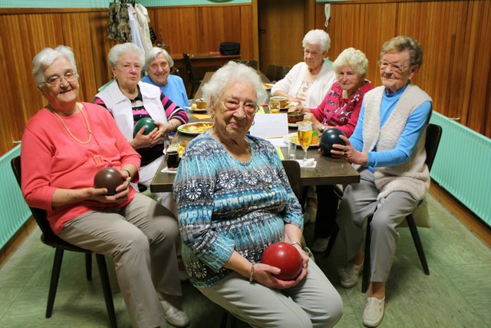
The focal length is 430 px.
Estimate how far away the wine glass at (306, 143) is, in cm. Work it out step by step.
Opposite edges: (305, 120), (305, 161)
True size ≈ 19.8 cm
Size in pixels = 161 - 120 = 41 px
Distance from the camera = focal length · true size / size in pixels = 430 · 19.8 / 41 = 207.7 cm
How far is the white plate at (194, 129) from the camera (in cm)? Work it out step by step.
Opposite edges: (177, 129), (212, 126)
True size ≈ 21.6 cm
Size in pixels = √((212 - 177)² + (129 - 126)²) = 35 px
Distance from the camera = focal length · true size / size in pixels = 430 · 21.6 / 35 = 265.4 cm
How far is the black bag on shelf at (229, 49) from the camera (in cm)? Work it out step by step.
Opposite edges: (219, 48), (240, 48)
True size ≈ 36.9 cm
Size in pixels = 240 - 219 = 21 px
Distance from the camera = focal length · true size / size in pixels = 430 · 36.9 / 21 = 755.6 cm
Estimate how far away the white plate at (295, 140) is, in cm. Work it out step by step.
Opposite edges: (283, 137), (319, 141)
True size ≈ 20.5 cm
Size in pixels = √((319 - 283)² + (141 - 137)²) = 36 px
Distance from the camera = focal length · true size / size in pixels = 430 · 20.5 / 36 = 244.9 cm
